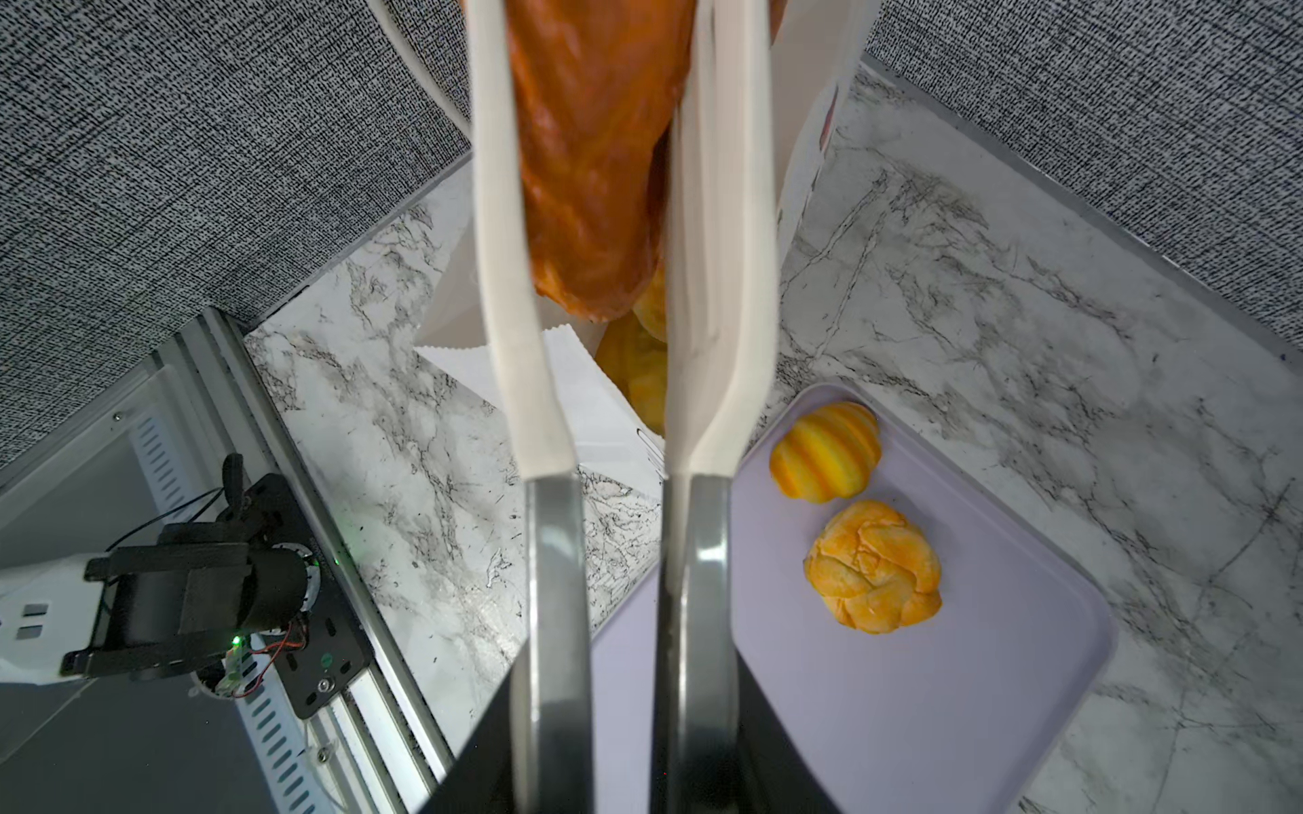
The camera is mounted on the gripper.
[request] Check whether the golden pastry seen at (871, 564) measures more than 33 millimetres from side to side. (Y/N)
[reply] Y
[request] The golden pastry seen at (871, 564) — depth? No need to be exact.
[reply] The depth is 0.32 metres.
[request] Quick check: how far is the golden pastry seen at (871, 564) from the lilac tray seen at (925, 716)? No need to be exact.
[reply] Around 0.11 metres, point to point.
